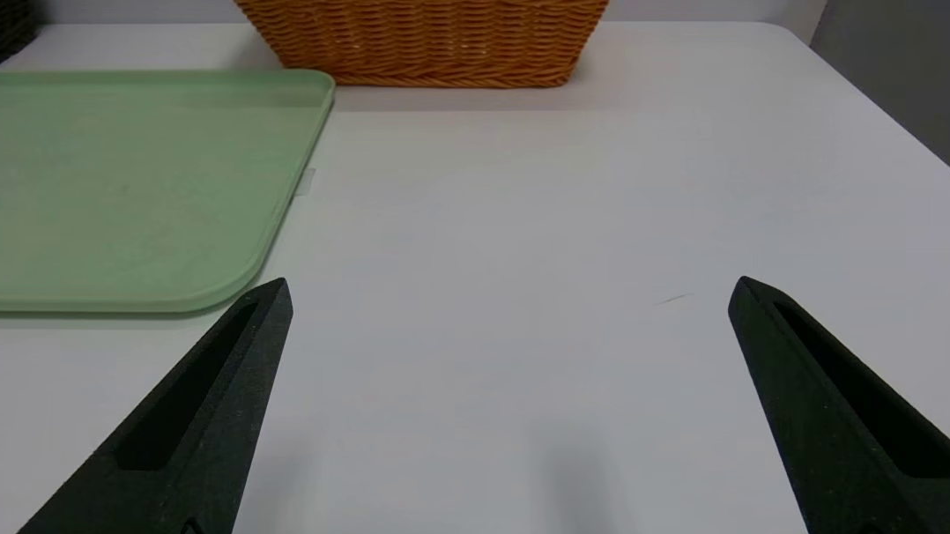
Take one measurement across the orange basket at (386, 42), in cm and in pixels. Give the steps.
Actual span ≈ 23.2 cm
Edges: (269, 44), (584, 44)
Apparent span = 584 - 269 = 315 px
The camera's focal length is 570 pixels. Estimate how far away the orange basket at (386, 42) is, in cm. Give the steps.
Depth = focal length × actual span / apparent span = 570 × 23.2 / 315 = 42.0 cm
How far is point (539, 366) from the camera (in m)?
0.239
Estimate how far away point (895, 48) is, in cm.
68.1
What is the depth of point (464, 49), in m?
0.415
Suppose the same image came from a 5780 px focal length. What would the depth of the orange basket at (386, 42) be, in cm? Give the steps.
Depth = focal length × actual span / apparent span = 5780 × 23.2 / 315 = 425.7 cm
